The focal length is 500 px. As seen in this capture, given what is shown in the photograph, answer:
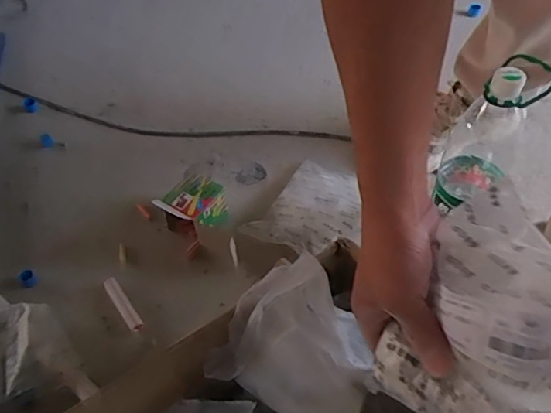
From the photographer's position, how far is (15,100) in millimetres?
1118

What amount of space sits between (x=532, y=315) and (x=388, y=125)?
0.155 metres

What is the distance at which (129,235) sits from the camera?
84.5cm

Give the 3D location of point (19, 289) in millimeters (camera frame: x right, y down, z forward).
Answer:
(-415, 135, 783)

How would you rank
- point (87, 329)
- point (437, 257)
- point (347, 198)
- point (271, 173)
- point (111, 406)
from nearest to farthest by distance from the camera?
point (437, 257)
point (111, 406)
point (87, 329)
point (347, 198)
point (271, 173)

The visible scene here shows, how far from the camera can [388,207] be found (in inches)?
15.05

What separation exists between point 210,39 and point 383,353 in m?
1.047

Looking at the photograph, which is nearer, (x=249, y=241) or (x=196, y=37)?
(x=249, y=241)

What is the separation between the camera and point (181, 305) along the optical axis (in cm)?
75.9

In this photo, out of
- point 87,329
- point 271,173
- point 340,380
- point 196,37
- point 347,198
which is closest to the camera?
point 340,380

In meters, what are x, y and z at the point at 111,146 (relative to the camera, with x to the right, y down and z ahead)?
(-0.334, -0.123, 0.996)

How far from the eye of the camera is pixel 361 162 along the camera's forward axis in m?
0.383

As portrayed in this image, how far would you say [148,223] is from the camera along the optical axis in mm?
862

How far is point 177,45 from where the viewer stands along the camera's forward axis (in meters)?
1.260

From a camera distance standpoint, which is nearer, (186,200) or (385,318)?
(385,318)

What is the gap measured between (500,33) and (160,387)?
609mm

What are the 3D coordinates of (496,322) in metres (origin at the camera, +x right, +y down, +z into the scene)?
(0.142, 0.075, 0.330)

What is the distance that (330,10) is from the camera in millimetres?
353

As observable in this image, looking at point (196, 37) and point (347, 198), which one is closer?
point (347, 198)

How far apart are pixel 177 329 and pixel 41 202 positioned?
40.2 cm

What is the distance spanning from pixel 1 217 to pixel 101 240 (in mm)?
215

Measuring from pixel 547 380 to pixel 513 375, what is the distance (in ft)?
0.087

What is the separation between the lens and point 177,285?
2.583ft
